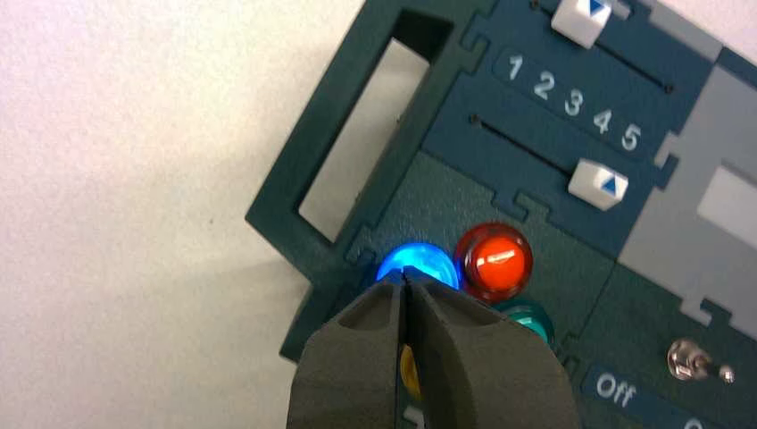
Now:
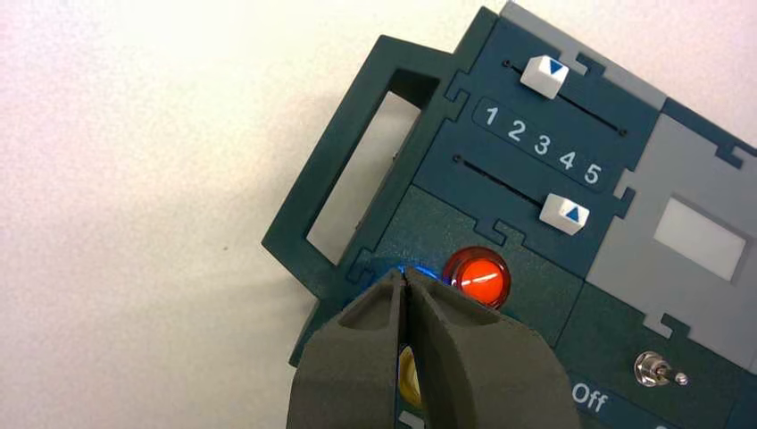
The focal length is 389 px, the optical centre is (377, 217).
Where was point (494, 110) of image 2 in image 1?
[518, 61]
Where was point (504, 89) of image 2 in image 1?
[531, 36]
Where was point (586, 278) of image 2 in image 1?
[619, 258]
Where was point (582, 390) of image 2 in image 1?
[608, 382]
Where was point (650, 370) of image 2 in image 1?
[686, 362]
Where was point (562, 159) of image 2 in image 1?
[597, 121]
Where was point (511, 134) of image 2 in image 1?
[538, 91]
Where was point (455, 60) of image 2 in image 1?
[473, 1]
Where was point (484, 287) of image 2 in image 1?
[502, 268]
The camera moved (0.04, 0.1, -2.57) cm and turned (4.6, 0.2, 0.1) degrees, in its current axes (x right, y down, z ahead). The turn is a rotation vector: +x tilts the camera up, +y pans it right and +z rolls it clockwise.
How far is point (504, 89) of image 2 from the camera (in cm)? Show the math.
In image 1: (531, 36)
Lens distortion: small
Without the rotation = (531, 36) rotated by (-4.6, -0.2, -0.1) degrees = (524, 73)
Parallax in x = 524 - 504 = 20 px
Pixels from centre = 524 - 377 = 147 px
Depth = (focal length * move right - pixels from centre * move ahead) / parallax = (389 * 0.04 - 147 * (-2.57)) / 20 = (15.56 - (-377.79)) / 20 = 393.35 / 20 = 19.7 cm
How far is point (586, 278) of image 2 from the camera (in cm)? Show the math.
In image 1: (619, 258)
Lens distortion: small
Without the rotation = (619, 258) rotated by (-4.6, -0.2, -0.1) degrees = (620, 289)
Parallax in x = 620 - 586 = 34 px
Pixels from centre = 620 - 377 = 243 px
Depth = (focal length * move right - pixels from centre * move ahead) / parallax = (389 * 0.04 - 243 * (-2.57)) / 34 = (15.56 - (-624.51)) / 34 = 640.07 / 34 = 18.8 cm
